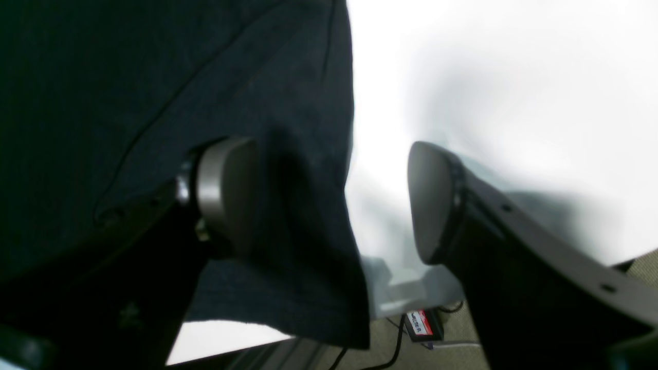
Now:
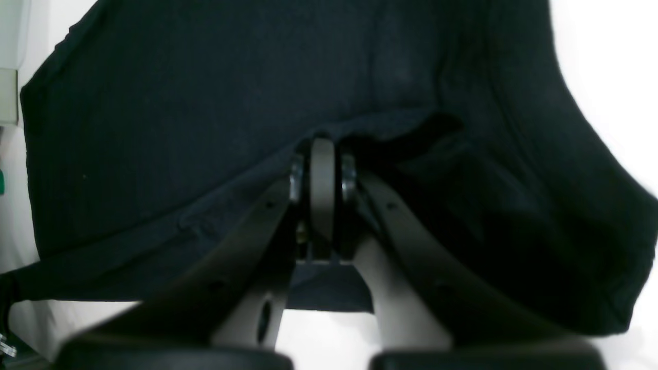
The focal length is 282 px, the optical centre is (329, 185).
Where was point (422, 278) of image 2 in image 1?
on the gripper
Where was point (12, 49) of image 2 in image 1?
out of view
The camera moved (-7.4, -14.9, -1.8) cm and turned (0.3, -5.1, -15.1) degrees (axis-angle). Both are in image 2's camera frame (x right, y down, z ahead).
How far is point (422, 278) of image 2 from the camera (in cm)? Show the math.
Match in image 1: it moves with the camera, so can't triangulate
Depth ≈ 5.9 cm
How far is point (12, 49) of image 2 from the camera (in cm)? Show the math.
Match in image 1: out of view, so can't triangulate
Depth ≈ 49.1 cm
